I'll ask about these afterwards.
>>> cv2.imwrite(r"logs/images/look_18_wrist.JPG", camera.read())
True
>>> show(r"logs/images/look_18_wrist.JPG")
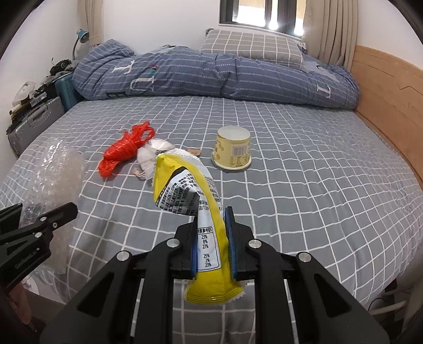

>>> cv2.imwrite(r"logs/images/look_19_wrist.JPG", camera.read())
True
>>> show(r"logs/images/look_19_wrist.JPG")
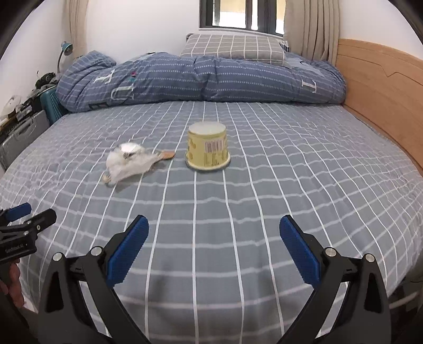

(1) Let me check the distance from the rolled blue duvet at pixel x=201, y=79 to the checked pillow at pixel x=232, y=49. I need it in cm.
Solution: 32.7 cm
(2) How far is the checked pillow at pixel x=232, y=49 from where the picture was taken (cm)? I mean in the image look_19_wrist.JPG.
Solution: 71.6 cm
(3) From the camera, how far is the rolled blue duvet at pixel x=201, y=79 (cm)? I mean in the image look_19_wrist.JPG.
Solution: 64.0 cm
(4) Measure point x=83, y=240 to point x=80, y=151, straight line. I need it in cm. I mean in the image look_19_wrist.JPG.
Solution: 32.2 cm
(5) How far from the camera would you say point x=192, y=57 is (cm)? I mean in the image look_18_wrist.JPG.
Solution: 63.1 cm
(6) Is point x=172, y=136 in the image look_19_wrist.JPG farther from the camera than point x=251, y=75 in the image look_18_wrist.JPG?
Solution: nope
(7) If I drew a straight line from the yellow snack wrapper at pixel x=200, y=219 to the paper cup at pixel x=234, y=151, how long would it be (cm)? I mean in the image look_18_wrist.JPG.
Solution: 23.2 cm
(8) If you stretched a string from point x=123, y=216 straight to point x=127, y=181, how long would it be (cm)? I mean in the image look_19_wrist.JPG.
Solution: 7.7 cm
